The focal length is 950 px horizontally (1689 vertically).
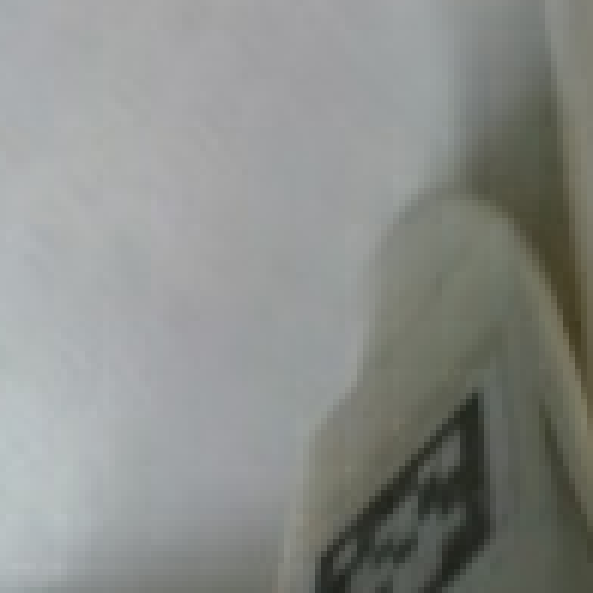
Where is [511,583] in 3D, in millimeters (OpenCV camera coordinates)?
(17, 13, 74)

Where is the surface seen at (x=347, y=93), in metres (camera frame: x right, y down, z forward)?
(0.008, -0.017, 0.144)

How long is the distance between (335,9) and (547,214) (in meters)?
0.036

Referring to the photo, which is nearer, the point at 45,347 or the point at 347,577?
the point at 347,577

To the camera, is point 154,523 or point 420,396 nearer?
point 420,396

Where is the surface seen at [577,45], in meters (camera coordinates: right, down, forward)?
(0.034, -0.017, 0.113)

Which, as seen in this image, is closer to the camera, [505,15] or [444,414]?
[444,414]

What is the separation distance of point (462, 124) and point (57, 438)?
0.228 ft

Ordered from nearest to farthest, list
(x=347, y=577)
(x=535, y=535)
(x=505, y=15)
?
(x=535, y=535), (x=347, y=577), (x=505, y=15)

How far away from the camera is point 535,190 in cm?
14.2

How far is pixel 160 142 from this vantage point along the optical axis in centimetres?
14.9

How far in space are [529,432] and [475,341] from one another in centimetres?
2.1

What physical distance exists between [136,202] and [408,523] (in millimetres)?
71

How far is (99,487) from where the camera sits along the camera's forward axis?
6.27 inches

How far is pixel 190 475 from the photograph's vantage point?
0.157 metres

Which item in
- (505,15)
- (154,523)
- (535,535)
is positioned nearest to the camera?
(535,535)

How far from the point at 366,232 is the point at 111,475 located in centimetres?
4.6

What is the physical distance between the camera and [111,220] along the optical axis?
0.152 m

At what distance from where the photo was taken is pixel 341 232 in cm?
14.7

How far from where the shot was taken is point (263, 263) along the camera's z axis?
0.150m

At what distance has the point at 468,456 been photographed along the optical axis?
3.62 inches

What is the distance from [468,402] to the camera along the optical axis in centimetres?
9.9

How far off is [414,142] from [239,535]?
0.046 metres
